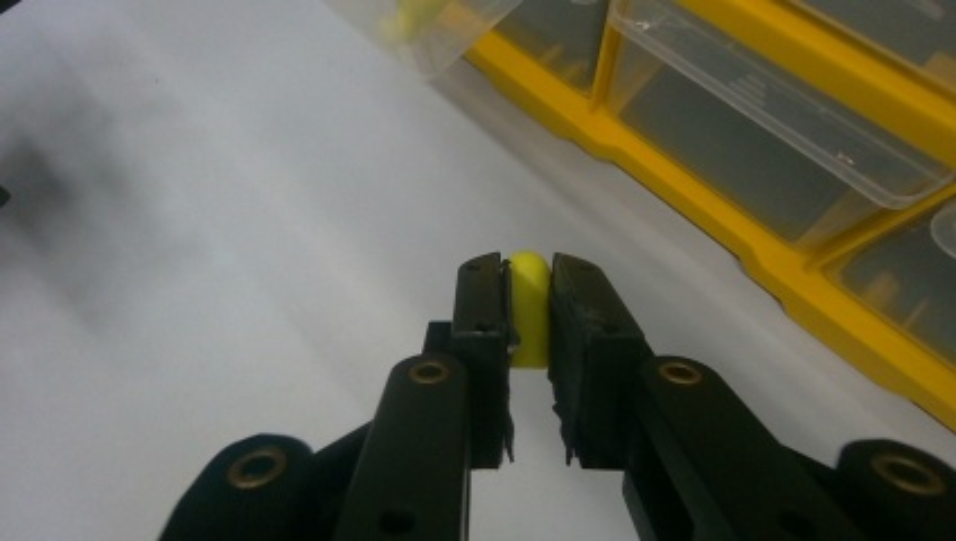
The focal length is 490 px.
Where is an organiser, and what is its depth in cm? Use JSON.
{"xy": [686, 100], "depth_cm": 19.1}
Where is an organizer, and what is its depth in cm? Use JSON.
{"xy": [774, 125], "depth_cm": 15.6}
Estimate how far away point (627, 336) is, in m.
0.074
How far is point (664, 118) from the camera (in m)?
0.210
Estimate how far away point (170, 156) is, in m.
0.292
